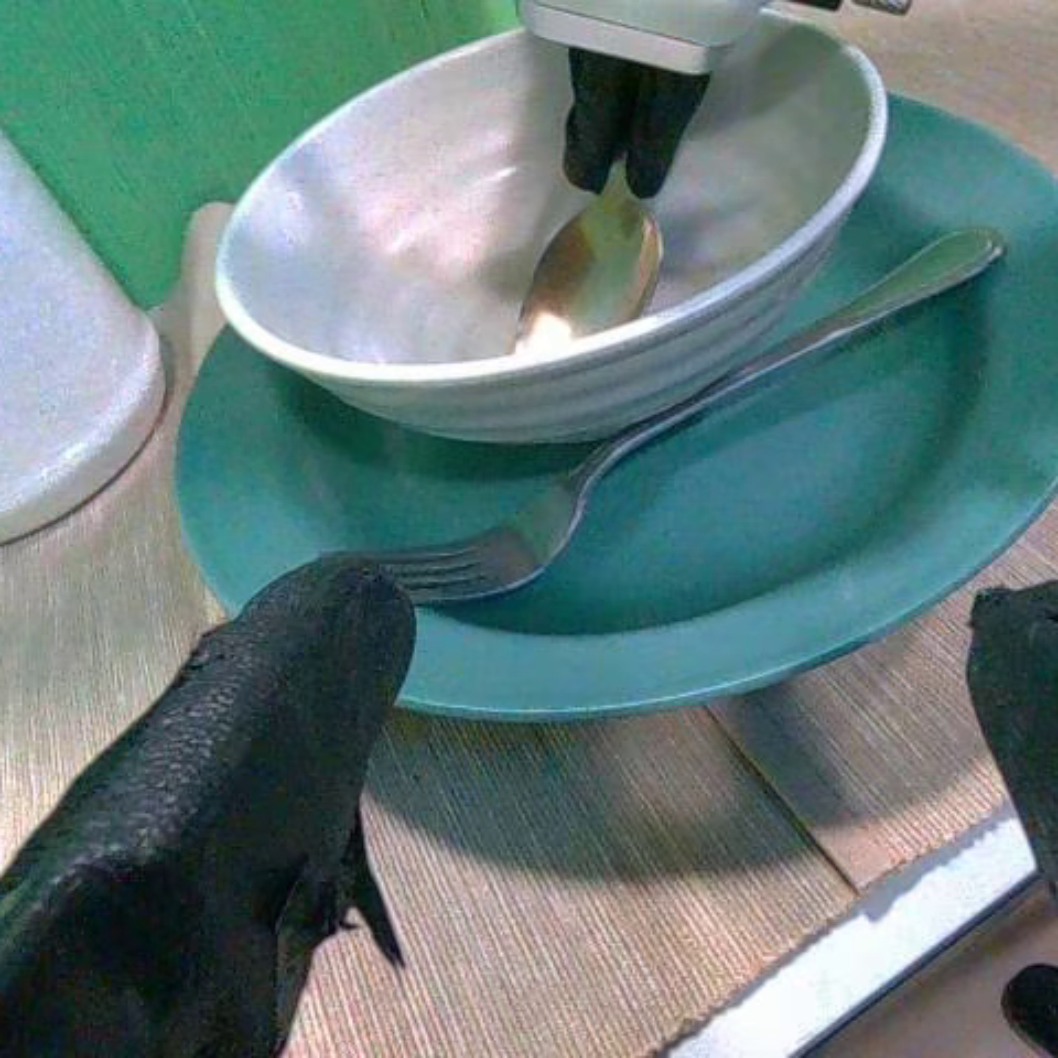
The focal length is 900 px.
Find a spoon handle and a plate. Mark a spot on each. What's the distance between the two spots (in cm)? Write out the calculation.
Spoon handle: pixel (959, 254), depth ≈ 20.7 cm
Plate: pixel (792, 527), depth ≈ 18.6 cm
Gap across the image ≈ 7.7 cm
Depth gap = 20.7 - 18.6 = 2.1 cm
Total distance = √(gap across the image² + depth gap²) = √(7.7² + 2.1²) = 8.0 cm
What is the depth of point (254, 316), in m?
0.19
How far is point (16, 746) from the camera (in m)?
0.21
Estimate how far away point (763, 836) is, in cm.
15.3
